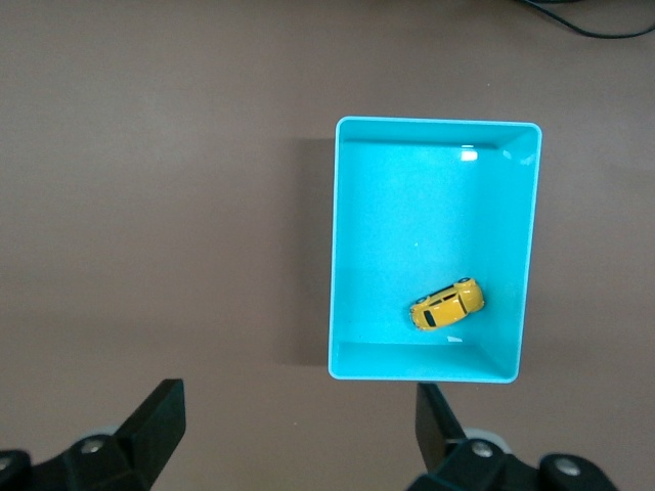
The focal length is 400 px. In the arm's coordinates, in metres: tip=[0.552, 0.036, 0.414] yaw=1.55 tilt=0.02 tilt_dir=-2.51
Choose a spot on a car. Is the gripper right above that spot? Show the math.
Car: at (447, 305)
Going straight down, the gripper lands at: (323, 258)
Gap right in the picture ≈ 0.172 m
Gap up in the picture ≈ -0.060 m
Picture right, in the arm's axes = (cos(yaw), sin(yaw)) = (cos(1.55), sin(1.55)) = (0.021, 1.000)
Picture up, in the arm's axes = (-sin(yaw), cos(yaw)) = (-1.000, 0.021)
Move = gap right × picture right + gap up × picture up = 0.172 × (0.021, 1.000) + (-0.060) × (-1.000, 0.021) = (0.064, 0.171) m
Goal = tip + move = (0.552, 0.036) + (0.064, 0.171) = (0.616, 0.207) m
Length of the move = √(0.064² + 0.171²) = 0.183 m
Lined up (within 0.02 m)? 0.183 ≥ 0.02, so no
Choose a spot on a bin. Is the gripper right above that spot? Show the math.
Bin: at (348, 257)
Going straight down, the gripper lands at: (323, 258)
Gap right in the picture ≈ 0.037 m
Gap up in the picture ≈ 0.002 m
Picture right, in the arm's axes = (cos(yaw), sin(yaw)) = (cos(1.55), sin(1.55)) = (0.021, 1.000)
Picture up, in the arm's axes = (-sin(yaw), cos(yaw)) = (-1.000, 0.021)
Move = gap right × picture right + gap up × picture up = 0.037 × (0.021, 1.000) + 0.002 × (-1.000, 0.021) = (-0.001, 0.037) m
Goal = tip + move = (0.552, 0.036) + (-0.001, 0.037) = (0.551, 0.073) m
Length of the move = √((-0.001)² + 0.037²) = 0.037 m
Lined up (within 0.02 m)? 0.037 ≥ 0.02, so no
